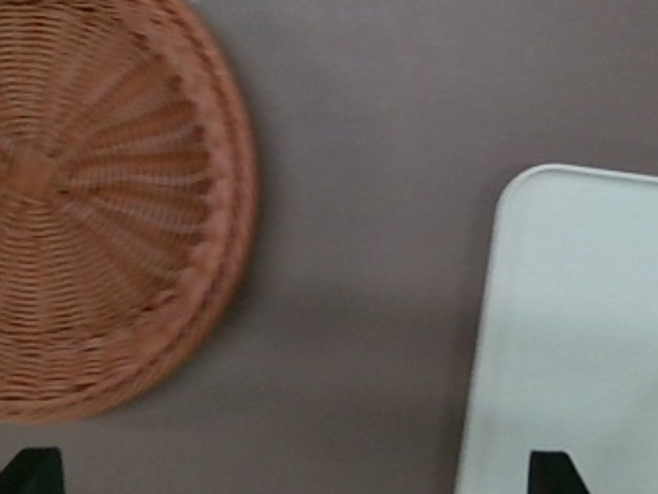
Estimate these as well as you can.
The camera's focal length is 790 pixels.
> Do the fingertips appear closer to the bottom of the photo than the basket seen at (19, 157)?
Yes
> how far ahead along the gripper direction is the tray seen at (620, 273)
33.4 cm
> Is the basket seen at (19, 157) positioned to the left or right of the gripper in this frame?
Left
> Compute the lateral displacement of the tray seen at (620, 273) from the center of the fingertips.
Right by 17.9 cm
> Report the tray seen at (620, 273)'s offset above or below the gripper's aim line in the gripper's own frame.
Down by 4.5 cm
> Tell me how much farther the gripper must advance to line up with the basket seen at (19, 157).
34.8 cm
